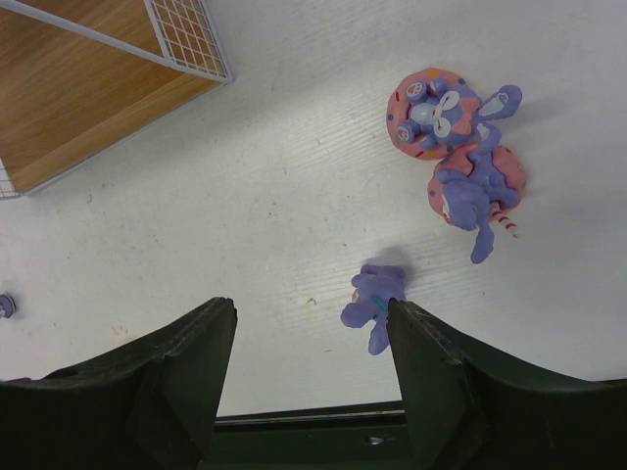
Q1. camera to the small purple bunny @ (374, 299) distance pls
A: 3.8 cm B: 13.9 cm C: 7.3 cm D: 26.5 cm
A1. D

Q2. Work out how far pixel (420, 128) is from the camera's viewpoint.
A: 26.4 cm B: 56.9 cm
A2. A

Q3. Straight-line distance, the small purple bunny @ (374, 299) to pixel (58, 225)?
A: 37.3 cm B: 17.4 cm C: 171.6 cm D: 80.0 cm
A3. A

